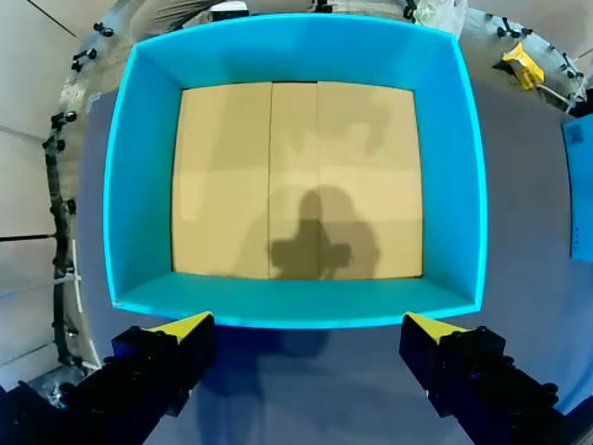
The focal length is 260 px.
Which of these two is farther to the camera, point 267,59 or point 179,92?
point 179,92

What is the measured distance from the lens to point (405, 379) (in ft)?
1.112

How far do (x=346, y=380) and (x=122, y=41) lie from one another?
2.130 m

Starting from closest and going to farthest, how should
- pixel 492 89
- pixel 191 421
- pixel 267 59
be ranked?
pixel 267 59 → pixel 492 89 → pixel 191 421

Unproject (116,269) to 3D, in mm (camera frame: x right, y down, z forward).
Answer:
(-189, 50, 222)

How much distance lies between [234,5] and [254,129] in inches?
31.22

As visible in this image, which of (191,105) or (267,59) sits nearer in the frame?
(267,59)

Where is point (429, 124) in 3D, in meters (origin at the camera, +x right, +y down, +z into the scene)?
(0.174, -0.129, 0.292)

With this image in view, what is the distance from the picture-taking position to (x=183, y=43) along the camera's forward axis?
230 millimetres

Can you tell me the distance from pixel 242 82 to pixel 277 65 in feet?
0.224

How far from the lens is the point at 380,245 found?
1.100 feet

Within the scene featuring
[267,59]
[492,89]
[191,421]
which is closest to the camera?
[267,59]

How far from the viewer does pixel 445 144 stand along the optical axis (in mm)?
257

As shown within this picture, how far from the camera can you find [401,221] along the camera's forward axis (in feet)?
1.096

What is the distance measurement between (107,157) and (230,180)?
6.65 inches

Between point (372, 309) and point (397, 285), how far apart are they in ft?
0.303

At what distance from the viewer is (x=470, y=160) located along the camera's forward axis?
0.683ft

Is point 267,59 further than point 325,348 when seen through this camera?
No

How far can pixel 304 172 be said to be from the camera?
33.8cm

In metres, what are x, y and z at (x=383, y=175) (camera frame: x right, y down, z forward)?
(0.117, -0.064, 0.334)

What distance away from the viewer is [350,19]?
0.198 meters

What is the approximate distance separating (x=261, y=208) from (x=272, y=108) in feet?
0.460

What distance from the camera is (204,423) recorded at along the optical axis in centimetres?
35.6
